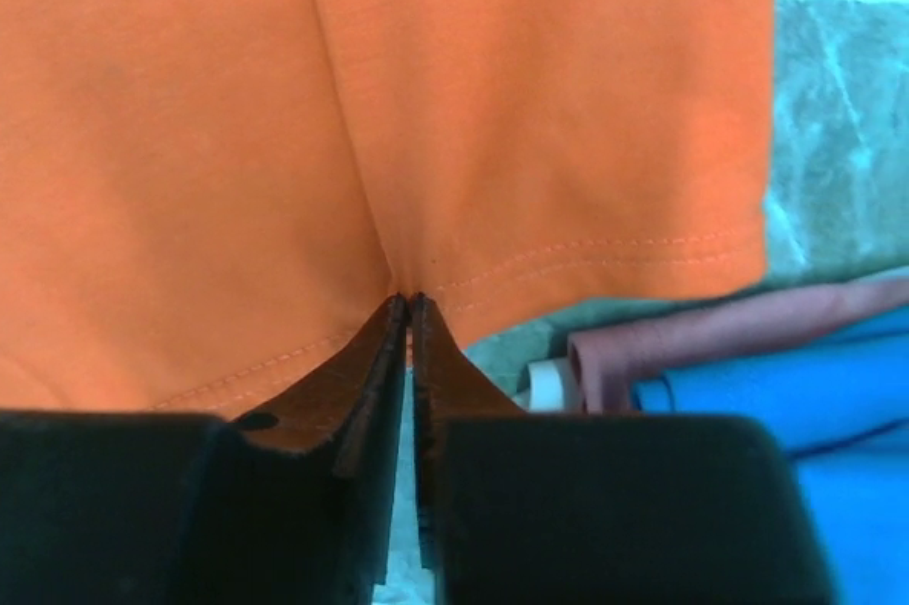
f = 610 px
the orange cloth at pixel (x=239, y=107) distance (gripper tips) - 6 centimeters
